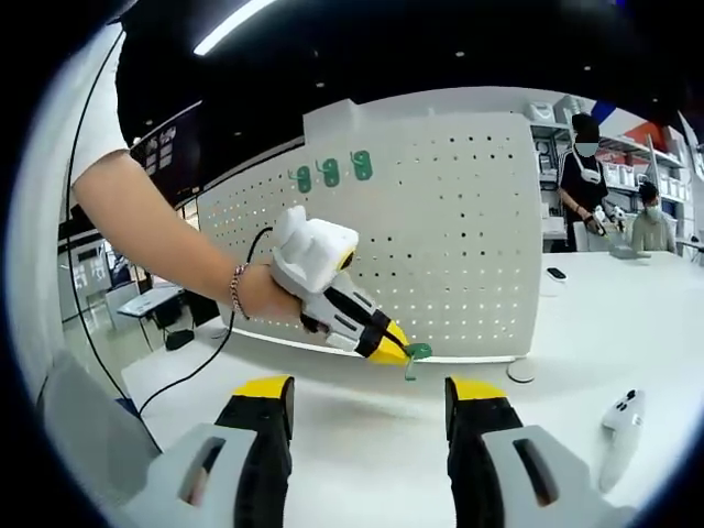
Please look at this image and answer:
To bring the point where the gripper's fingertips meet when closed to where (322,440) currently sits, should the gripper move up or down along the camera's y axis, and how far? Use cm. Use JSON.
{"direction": "down", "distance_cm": 15.1}

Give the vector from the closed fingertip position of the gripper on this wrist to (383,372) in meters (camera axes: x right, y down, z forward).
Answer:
(0.018, 0.110, 0.222)

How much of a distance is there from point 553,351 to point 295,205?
51.6cm

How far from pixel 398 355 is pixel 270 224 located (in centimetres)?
32.2

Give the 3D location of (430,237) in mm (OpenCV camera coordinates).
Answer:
(89, -45, 306)

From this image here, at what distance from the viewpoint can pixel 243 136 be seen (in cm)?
297.1

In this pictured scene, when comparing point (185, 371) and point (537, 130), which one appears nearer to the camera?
point (185, 371)

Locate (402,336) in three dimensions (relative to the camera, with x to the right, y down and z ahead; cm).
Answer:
(4.2, 7.6, 25.7)

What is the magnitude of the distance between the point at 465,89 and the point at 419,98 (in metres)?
0.62

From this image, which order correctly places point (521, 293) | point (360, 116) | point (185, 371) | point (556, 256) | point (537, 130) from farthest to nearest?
point (360, 116) > point (537, 130) > point (556, 256) > point (185, 371) > point (521, 293)

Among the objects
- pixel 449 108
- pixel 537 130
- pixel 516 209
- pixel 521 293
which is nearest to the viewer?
pixel 516 209

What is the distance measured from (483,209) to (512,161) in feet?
0.27

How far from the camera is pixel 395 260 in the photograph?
333mm

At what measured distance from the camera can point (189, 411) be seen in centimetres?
24.4

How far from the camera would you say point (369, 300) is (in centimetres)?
27.1

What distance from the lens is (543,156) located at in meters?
1.92

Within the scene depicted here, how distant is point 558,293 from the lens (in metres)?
0.48

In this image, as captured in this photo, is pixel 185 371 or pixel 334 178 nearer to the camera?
pixel 334 178

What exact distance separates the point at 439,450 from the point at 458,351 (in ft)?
0.57

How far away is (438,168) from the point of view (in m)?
0.28

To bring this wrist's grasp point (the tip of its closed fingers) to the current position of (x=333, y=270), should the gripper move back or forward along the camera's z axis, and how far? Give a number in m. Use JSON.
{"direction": "forward", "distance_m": 0.083}

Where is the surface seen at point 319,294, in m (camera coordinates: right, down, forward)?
(-0.044, 0.024, 0.223)

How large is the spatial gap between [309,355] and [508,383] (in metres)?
0.35

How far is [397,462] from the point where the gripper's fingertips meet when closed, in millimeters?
161

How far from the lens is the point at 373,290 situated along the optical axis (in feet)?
1.18

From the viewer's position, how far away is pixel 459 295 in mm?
312

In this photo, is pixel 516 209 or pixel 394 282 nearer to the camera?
pixel 516 209
